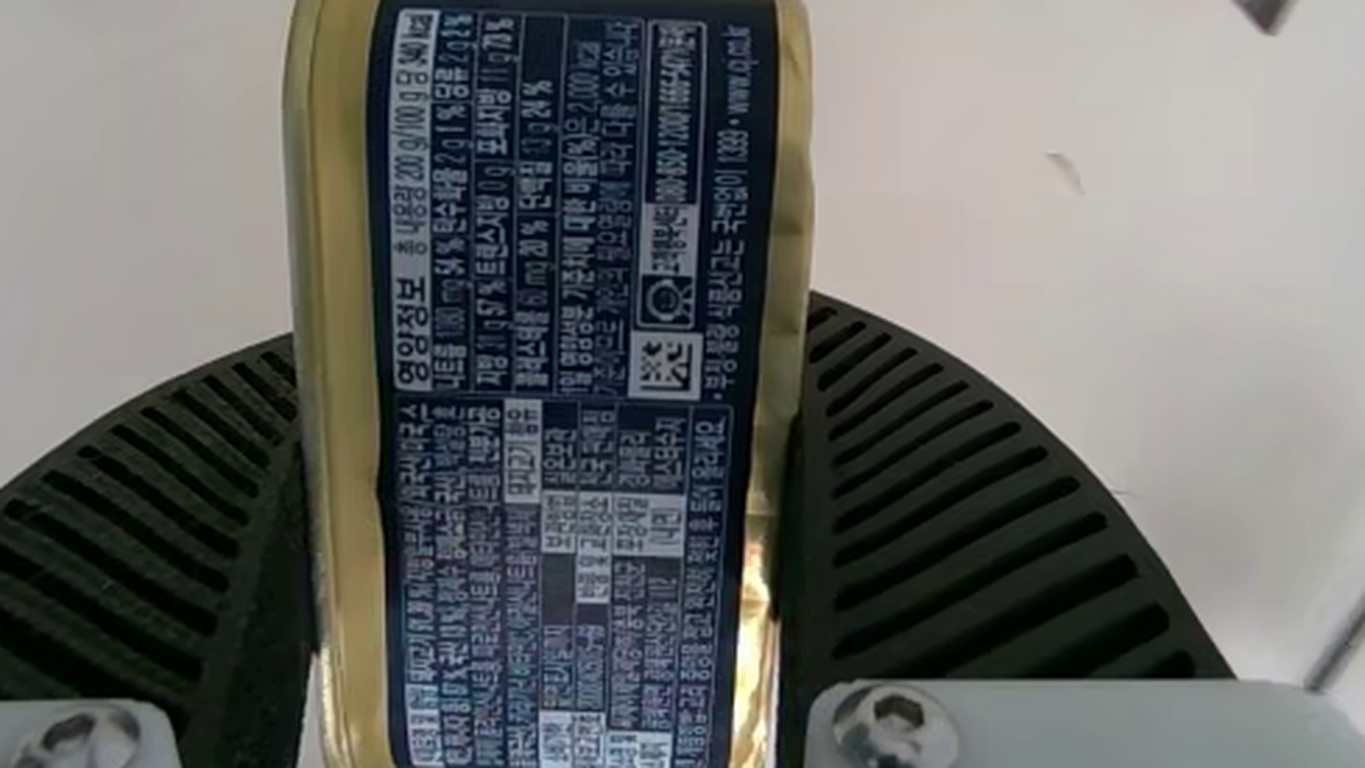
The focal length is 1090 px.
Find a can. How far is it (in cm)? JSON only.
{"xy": [551, 185], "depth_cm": 10.0}
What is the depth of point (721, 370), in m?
0.105
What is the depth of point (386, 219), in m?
0.101
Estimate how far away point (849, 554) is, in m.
0.092
